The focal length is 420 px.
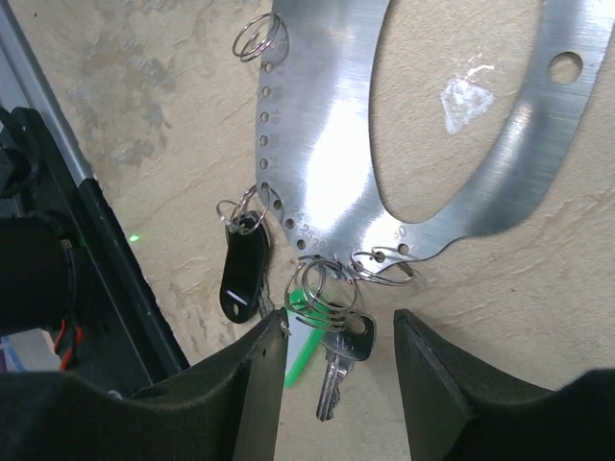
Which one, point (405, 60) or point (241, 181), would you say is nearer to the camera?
point (405, 60)

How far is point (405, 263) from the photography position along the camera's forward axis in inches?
5.84

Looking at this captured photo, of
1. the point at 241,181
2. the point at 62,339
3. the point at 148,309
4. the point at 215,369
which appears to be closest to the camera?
the point at 215,369

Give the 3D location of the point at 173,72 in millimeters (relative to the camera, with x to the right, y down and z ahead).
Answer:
(-64, -76, 209)

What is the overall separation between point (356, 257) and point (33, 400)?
5.15 inches

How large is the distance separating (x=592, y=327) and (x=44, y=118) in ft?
1.013

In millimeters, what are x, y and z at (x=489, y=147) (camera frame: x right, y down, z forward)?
(59, -27, 130)

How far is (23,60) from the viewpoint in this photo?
28.3 centimetres

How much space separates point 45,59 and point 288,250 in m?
0.212

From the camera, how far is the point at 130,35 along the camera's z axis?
8.86 inches

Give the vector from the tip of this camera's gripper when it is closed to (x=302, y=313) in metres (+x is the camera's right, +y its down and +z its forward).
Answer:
(-0.014, 0.005, 0.022)

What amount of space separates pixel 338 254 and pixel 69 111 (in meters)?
0.199

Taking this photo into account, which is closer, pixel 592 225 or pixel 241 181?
pixel 592 225

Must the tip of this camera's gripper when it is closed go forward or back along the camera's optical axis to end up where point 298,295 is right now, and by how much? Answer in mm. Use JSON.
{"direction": "forward", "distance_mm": 26}

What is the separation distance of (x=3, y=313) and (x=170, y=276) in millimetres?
79

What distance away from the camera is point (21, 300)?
219 mm

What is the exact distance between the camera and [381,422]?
15.9 cm

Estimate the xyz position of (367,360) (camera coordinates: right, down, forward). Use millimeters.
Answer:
(24, 51, 160)

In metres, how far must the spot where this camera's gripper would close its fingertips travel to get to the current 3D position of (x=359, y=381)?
0.036

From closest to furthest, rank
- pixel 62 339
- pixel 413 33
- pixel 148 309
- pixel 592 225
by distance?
1. pixel 592 225
2. pixel 413 33
3. pixel 148 309
4. pixel 62 339

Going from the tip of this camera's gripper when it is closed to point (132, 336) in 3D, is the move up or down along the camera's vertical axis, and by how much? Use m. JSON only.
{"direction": "down", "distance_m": 0.027}

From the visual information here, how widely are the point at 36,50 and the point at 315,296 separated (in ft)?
0.809

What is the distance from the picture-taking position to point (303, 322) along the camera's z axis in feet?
0.560

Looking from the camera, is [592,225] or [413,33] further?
[413,33]

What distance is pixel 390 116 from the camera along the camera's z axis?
5.82 inches

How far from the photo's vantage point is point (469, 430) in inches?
2.28

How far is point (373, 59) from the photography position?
0.486ft
